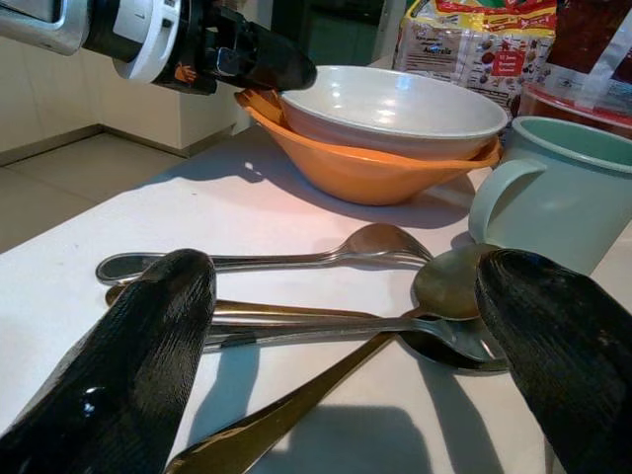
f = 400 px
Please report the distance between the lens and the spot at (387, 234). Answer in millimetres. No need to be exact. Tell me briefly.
Estimated at 225 millimeters.
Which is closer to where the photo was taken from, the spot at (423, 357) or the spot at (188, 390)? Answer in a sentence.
The spot at (188, 390) is closer to the camera.
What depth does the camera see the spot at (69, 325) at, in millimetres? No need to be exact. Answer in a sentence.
The spot at (69, 325) sits about 160 millimeters away.
